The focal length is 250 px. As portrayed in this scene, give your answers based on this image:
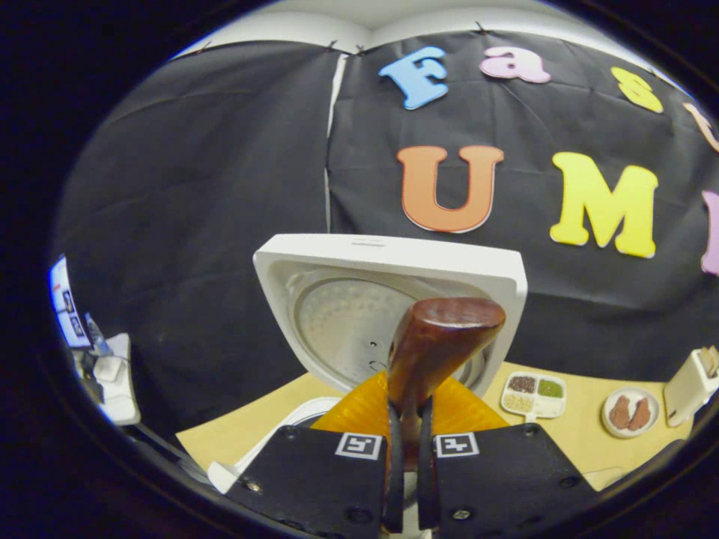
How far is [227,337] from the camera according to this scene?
34.72 inches

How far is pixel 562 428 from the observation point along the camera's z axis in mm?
243

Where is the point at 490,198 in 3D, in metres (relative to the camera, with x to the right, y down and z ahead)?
(0.346, -0.226, 0.560)

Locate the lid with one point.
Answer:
[371,299]

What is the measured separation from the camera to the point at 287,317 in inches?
9.26

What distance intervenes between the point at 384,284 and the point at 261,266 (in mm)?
112

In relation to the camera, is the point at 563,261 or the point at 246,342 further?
the point at 246,342

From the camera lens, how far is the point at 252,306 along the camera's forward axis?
99.2 centimetres

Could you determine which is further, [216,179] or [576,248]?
[216,179]

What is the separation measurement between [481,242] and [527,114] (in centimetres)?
48.8

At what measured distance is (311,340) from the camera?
0.25 m

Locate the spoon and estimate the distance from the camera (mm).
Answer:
(439, 340), 67 mm

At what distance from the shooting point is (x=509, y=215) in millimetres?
540

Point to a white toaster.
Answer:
(690, 386)

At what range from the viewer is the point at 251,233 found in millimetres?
900

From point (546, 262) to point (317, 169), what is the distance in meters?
0.77

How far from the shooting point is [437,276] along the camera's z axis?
0.13 metres

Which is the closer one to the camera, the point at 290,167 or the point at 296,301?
the point at 296,301

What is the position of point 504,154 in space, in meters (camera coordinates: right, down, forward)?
(0.380, -0.369, 0.505)

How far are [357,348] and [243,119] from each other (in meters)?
1.06
